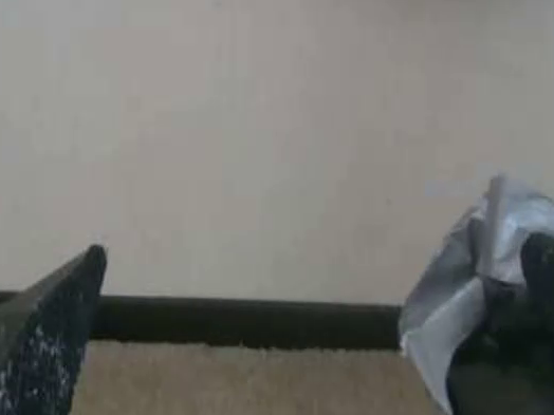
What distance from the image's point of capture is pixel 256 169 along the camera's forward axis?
551 mm

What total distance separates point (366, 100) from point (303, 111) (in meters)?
0.06

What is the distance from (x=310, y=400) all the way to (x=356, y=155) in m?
0.22

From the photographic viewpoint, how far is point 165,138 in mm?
531

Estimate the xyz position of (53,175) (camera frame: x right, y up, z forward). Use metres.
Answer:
(-0.240, 0.026, 0.549)

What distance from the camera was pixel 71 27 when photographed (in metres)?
0.47

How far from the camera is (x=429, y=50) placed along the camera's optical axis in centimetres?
49.6

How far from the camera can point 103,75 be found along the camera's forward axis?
19.55 inches

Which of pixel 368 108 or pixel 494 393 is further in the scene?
pixel 368 108

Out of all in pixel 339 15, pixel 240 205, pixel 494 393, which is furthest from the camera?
pixel 240 205

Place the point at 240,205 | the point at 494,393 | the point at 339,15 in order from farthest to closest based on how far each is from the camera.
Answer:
the point at 240,205
the point at 339,15
the point at 494,393

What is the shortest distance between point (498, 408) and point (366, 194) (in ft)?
1.00

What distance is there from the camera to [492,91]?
0.52 m

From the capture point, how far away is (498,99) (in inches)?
20.43

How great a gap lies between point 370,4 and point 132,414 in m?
0.41

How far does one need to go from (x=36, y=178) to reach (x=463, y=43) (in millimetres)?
451

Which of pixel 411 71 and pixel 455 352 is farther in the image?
pixel 411 71

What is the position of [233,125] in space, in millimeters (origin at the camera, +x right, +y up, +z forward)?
(-45, 63, 526)

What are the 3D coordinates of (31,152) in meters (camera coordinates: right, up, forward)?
(-0.257, 0.043, 0.534)

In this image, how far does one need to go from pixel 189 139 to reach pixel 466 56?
0.925ft

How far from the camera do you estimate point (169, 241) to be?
59.2cm

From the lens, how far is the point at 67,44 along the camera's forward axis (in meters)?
0.48

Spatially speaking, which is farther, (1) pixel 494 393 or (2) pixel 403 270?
(2) pixel 403 270
